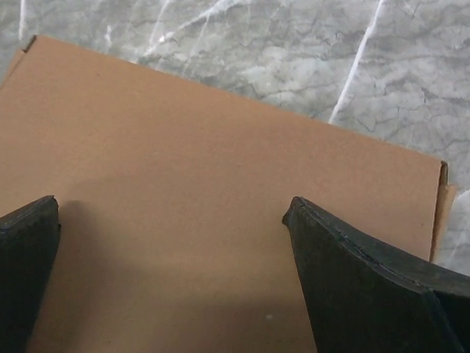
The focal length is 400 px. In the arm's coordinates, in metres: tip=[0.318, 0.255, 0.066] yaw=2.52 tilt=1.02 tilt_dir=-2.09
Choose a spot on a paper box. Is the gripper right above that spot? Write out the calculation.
Paper box: pixel (174, 175)
Where the gripper would land: (177, 208)
Offset right in the picture ≈ -0.001 m
Offset up in the picture ≈ 0.013 m
Picture right, in the arm's axes = (cos(yaw), sin(yaw)) = (cos(2.52), sin(2.52)) = (-0.813, 0.582)
Picture up, in the arm's axes = (-sin(yaw), cos(yaw)) = (-0.582, -0.813)
Move = offset right × picture right + offset up × picture up = -0.001 × (-0.813, 0.582) + 0.013 × (-0.582, -0.813) = (-0.007, -0.011) m
Goal = tip + move = (0.318, 0.255) + (-0.007, -0.011) = (0.311, 0.244) m
Distance to move = √((-0.007)² + (-0.011)²) = 0.013 m
Lined up (within 0.02 m)? 0.013 < 0.02, so yes
